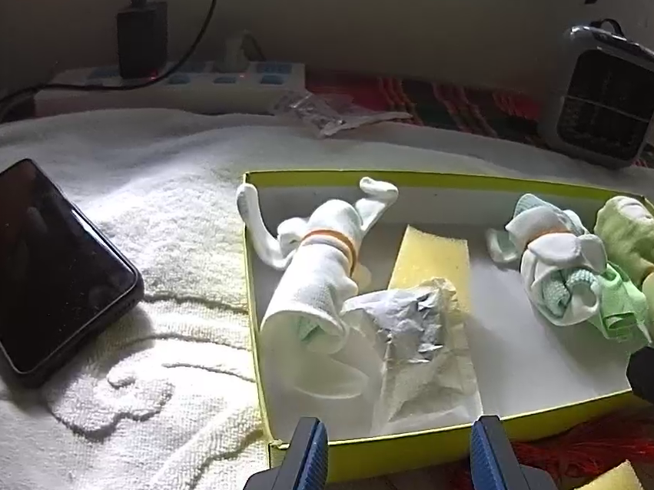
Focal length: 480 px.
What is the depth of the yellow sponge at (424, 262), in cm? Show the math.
Actual span ~ 3.3 cm
Endpoints: (397, 254), (469, 277)
Apparent span = sqrt((469 - 397)**2 + (277 - 254)**2) = 76 px
Depth = focal length * actual span / apparent span = 480 * 3.3 / 76 = 20.8 cm
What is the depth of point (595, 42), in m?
0.35
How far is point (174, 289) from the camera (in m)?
0.21
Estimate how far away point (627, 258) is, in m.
0.26
